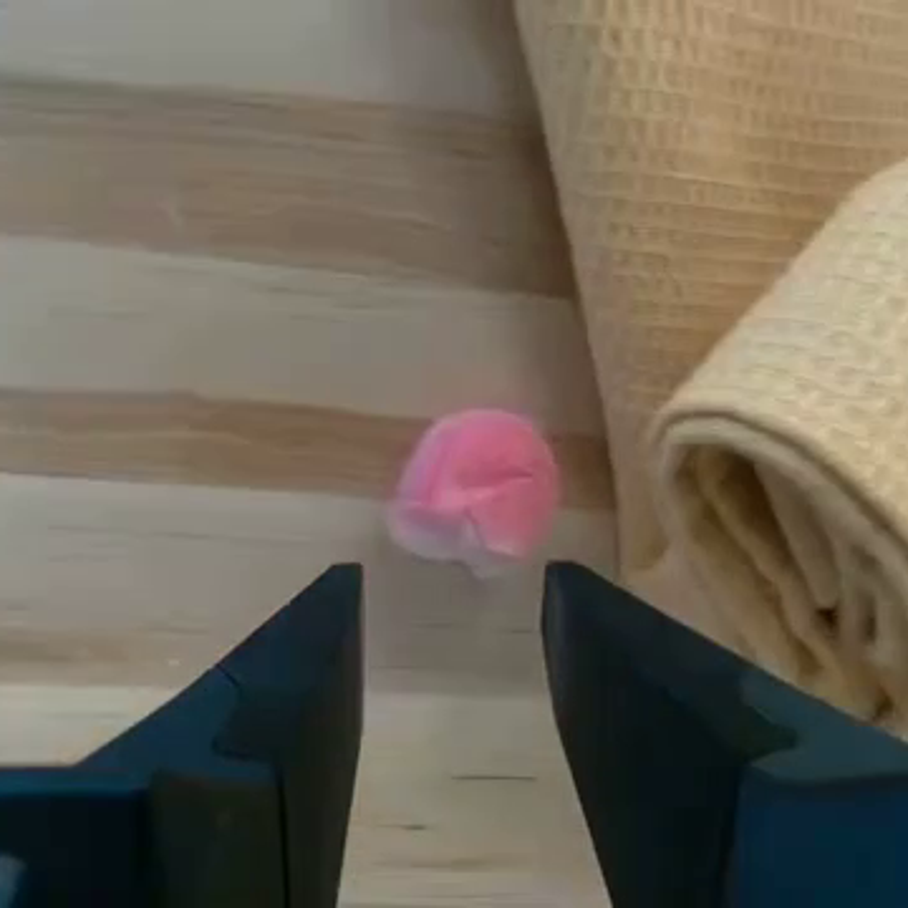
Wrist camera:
Prompt: Which horizontal direction does the tan cloth at pixel <901, 467> take toward the small pink wrinkled fruit at pixel <480, 483> in this image, right or left?
Response: left

Prompt: With a forward move of 80 mm, do the fingertips end up beyond where they'd be level with the small pink wrinkled fruit at pixel <480, 483>?
Response: Yep.

